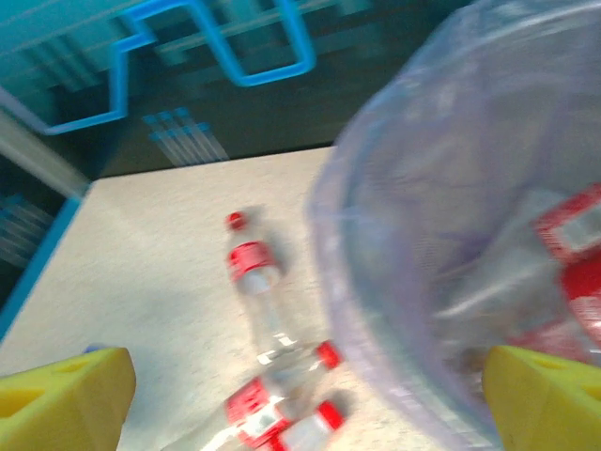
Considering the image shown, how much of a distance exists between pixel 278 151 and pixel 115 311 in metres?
0.393

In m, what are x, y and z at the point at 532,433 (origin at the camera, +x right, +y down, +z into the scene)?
(0.048, 0.042, 0.075)

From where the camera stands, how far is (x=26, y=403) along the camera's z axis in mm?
70

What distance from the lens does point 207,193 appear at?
2.264 feet

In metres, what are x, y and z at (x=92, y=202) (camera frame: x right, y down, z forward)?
(-0.469, -0.060, 0.817)

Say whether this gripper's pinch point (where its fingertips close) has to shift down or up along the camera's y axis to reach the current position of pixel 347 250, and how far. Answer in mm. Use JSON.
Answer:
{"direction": "up", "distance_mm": 25}

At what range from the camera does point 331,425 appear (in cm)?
37.7

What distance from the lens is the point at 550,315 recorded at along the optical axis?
26.1 centimetres

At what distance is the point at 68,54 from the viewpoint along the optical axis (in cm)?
57.9

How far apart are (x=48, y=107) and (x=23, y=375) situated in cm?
79.1

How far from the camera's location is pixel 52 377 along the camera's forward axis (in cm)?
7.3

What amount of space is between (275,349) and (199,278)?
18.6cm

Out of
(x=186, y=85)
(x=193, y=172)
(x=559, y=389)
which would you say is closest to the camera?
(x=559, y=389)

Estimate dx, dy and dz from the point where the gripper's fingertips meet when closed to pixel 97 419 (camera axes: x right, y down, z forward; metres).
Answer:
(-0.045, 0.006, -0.015)

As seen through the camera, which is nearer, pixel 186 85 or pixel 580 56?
pixel 580 56

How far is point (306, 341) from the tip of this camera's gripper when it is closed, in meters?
0.384

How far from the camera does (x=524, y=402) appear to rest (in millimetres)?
78

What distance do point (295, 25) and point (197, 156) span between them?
0.347 m

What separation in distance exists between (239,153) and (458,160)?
1.618ft

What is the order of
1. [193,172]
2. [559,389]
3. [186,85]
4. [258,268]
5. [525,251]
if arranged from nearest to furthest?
1. [559,389]
2. [525,251]
3. [258,268]
4. [186,85]
5. [193,172]

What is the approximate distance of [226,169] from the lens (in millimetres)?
704

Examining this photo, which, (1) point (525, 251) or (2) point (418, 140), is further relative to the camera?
(1) point (525, 251)

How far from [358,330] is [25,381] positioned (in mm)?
117

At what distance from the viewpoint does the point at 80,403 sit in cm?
7.2

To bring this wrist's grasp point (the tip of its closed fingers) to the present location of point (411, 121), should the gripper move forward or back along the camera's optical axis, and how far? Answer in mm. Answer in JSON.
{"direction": "forward", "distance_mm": 129}

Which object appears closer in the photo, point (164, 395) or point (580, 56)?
point (580, 56)

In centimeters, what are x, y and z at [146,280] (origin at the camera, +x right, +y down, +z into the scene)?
(-26.6, 8.7, 62.5)
